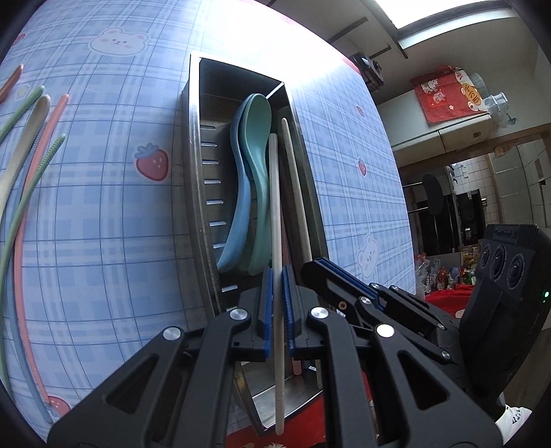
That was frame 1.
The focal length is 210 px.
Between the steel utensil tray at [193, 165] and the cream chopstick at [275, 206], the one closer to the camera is the steel utensil tray.
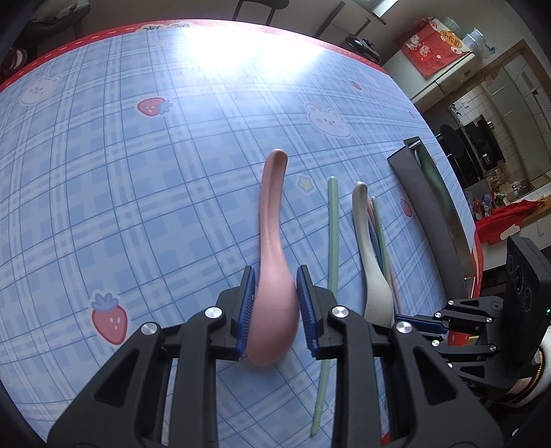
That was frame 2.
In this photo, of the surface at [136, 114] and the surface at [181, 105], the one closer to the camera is the surface at [136, 114].
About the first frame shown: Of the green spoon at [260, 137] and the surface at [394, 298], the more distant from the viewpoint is the green spoon at [260, 137].
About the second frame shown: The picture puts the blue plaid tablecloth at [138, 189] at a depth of 11.4 cm.
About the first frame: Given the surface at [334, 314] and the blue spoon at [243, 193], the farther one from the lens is the blue spoon at [243, 193].
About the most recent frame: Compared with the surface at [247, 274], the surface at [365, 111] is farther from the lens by 18.2 cm.
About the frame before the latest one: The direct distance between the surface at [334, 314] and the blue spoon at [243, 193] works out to 9.9 cm.
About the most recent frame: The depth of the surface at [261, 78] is 20.3 cm.
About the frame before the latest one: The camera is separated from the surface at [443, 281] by 213.6 cm.
